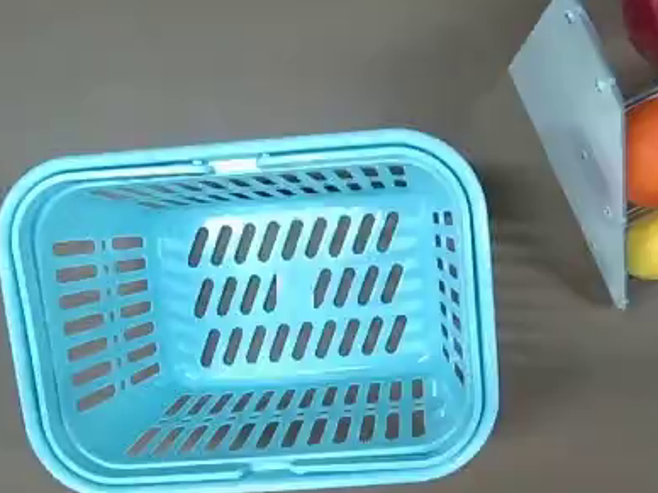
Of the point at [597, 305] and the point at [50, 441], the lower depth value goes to the point at [50, 441].
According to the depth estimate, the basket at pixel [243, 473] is 44.9cm from the camera.
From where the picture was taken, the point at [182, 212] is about 62.0cm away.
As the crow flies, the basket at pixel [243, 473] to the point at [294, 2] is 40.1cm.
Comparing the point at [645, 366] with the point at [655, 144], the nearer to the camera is the point at [655, 144].
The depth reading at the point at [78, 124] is 63.5cm.
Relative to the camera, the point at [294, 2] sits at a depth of 60.3cm.
